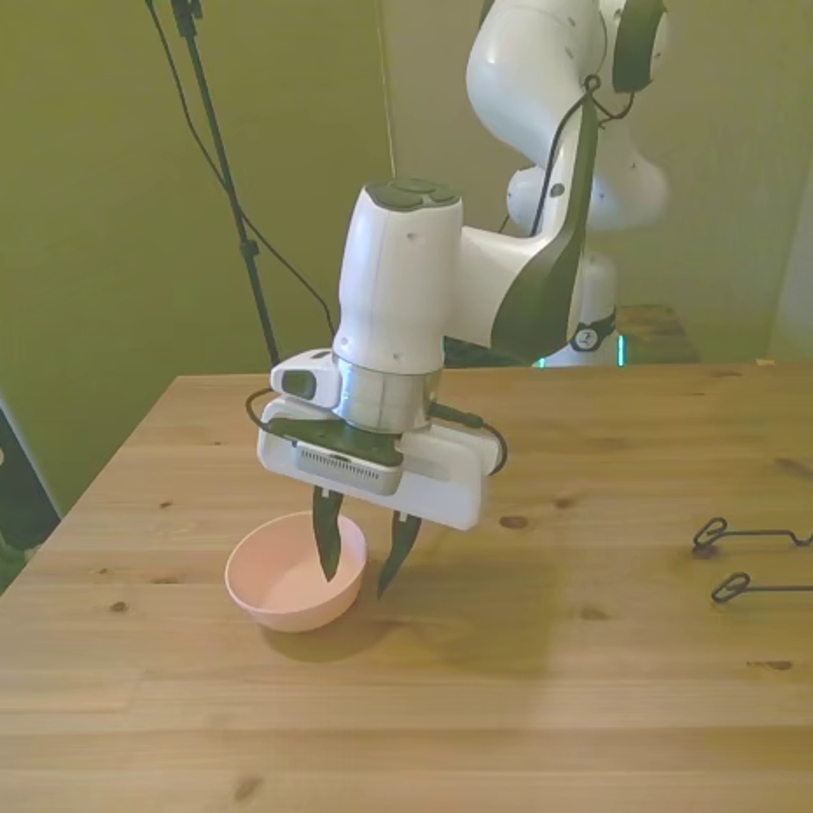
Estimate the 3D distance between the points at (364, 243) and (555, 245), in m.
0.163
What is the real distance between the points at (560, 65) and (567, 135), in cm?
7.1
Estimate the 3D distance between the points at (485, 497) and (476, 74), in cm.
38.8
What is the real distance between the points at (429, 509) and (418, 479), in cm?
2.6
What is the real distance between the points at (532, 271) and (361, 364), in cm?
15.2
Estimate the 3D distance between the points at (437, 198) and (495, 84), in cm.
20.8
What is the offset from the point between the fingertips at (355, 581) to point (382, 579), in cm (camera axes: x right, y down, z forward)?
2.7, -0.7, -2.3
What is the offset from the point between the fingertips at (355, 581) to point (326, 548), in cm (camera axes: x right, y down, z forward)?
-2.3, -3.3, -1.7
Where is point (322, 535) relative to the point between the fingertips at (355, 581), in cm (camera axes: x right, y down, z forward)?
-2.6, -4.5, -2.0
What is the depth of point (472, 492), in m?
0.544
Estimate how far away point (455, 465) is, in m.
0.540
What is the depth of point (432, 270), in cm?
48.6
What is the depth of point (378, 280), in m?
0.482
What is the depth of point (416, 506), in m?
0.562
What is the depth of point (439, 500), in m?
0.555
